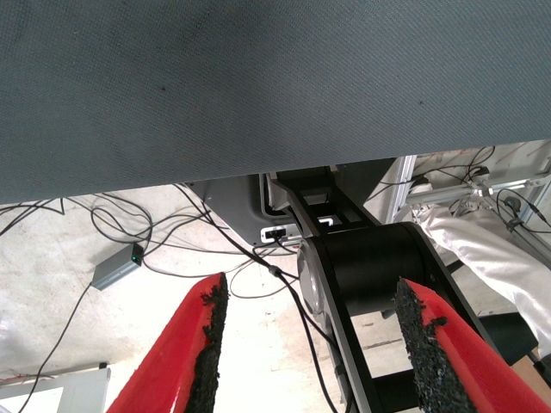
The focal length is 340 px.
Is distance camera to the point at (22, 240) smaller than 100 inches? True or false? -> True
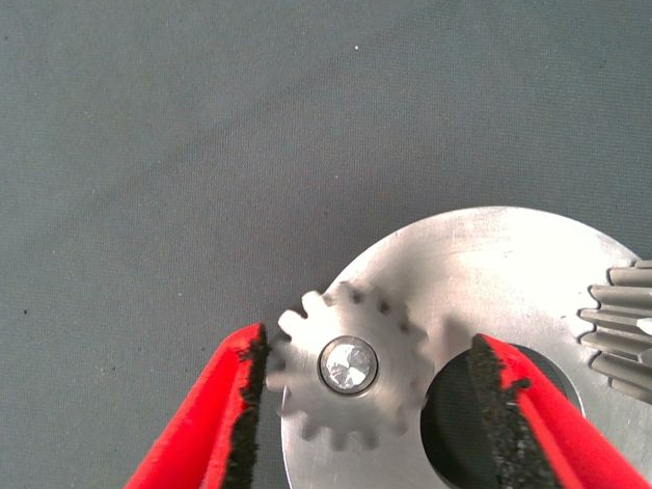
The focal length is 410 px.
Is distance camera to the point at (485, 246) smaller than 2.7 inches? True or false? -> False
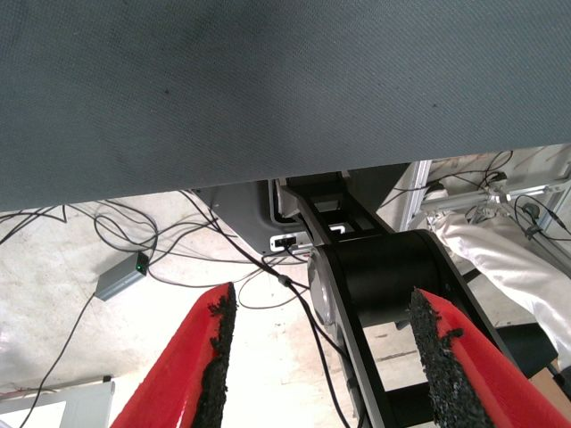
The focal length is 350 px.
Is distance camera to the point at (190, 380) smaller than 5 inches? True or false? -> True
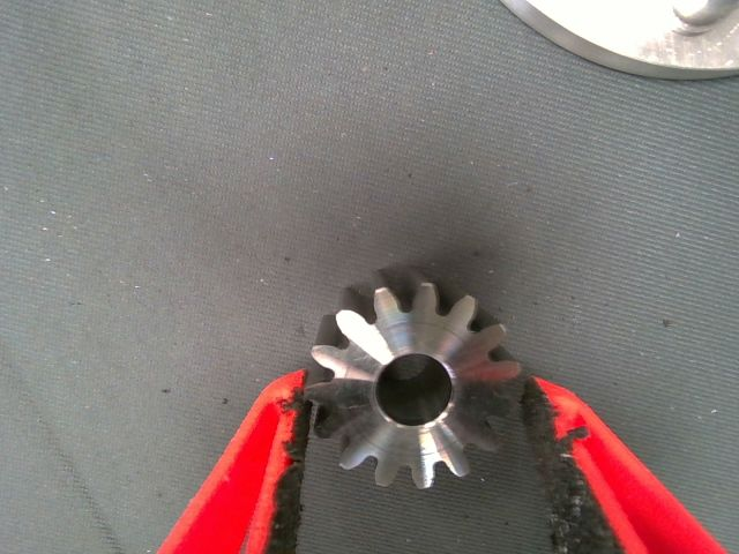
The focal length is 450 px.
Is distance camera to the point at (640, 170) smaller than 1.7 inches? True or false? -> False
